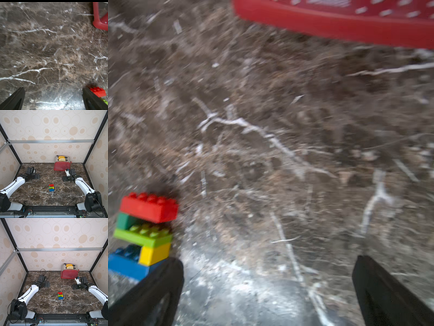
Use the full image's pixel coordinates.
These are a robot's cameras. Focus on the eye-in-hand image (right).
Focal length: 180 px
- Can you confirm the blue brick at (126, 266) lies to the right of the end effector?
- no
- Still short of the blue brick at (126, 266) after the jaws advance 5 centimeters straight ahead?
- yes
